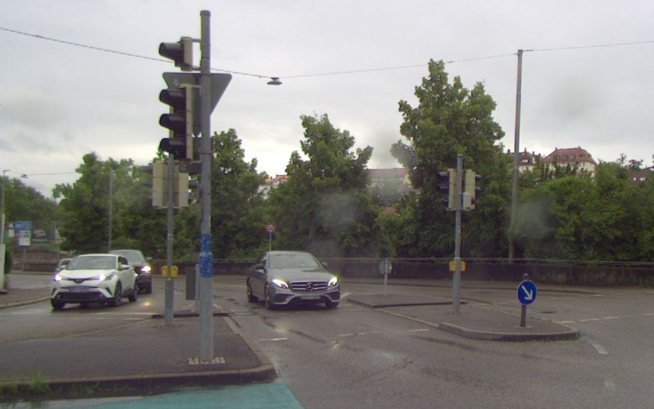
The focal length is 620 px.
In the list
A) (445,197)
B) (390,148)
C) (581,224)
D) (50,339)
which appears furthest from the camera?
(390,148)

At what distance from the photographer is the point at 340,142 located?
37475 millimetres

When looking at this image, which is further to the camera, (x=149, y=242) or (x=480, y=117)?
(x=149, y=242)

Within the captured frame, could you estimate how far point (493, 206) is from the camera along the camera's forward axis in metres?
26.8

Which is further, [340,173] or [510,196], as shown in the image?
[340,173]

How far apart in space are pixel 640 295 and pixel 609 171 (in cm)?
923

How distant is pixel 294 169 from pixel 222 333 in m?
26.9

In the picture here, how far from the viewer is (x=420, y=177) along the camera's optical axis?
102ft

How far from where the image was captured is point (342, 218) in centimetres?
3496

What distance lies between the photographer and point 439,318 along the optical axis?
11.1 meters

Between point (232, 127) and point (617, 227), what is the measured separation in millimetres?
28064

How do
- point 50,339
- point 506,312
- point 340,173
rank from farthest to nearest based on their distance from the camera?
point 340,173 > point 506,312 > point 50,339

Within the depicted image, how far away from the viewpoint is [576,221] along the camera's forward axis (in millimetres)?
23734

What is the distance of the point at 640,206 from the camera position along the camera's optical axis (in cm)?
2226

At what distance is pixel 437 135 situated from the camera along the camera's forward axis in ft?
89.7

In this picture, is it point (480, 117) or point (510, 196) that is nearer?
point (510, 196)

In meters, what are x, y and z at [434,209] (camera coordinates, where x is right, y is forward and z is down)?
(5.47, 30.98, 0.23)

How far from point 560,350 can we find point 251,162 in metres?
38.1

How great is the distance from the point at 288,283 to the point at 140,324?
4.51 metres

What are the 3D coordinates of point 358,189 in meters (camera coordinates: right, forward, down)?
(1.80, 34.85, -0.79)

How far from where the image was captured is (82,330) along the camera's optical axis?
10940 millimetres

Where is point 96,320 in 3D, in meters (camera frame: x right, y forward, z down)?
(-4.67, 12.56, 2.26)

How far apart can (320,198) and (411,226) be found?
6.43 m
